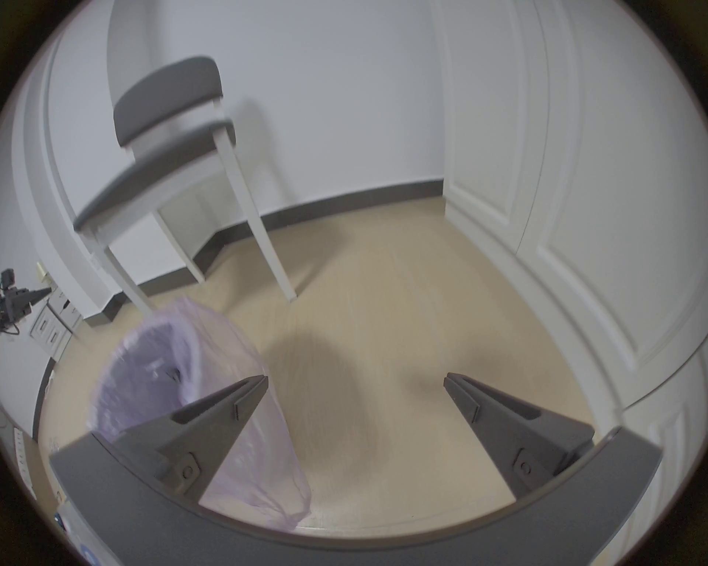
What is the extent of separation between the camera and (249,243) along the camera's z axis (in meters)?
0.83

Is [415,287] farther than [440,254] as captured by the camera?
No

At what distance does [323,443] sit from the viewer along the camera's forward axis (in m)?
0.26

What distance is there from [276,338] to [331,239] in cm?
42.7

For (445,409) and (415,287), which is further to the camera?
(415,287)

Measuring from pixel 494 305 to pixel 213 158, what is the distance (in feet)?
2.14

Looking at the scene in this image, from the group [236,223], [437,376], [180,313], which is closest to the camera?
[180,313]

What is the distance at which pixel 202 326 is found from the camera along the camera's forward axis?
165 mm

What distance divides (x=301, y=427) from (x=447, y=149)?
845mm

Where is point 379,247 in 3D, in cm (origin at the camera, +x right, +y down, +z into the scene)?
(8.7, -12.1, 62.1)

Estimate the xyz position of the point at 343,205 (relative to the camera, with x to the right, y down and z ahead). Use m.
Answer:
(-0.047, -0.362, 0.840)

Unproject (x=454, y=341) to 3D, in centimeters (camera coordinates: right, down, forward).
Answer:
(20.4, 11.5, 34.7)

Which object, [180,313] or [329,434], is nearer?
[180,313]

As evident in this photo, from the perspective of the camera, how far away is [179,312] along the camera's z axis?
0.559ft

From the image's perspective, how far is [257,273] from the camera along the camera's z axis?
0.64 metres

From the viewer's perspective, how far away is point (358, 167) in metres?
0.74

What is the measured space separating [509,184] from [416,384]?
1.545 ft

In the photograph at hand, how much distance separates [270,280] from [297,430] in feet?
1.48

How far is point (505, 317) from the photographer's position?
0.35 meters

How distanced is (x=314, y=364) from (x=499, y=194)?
579mm

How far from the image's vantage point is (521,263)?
1.179ft

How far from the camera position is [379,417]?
275 mm

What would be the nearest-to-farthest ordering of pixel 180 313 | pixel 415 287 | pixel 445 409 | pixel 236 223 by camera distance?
pixel 180 313 → pixel 445 409 → pixel 415 287 → pixel 236 223
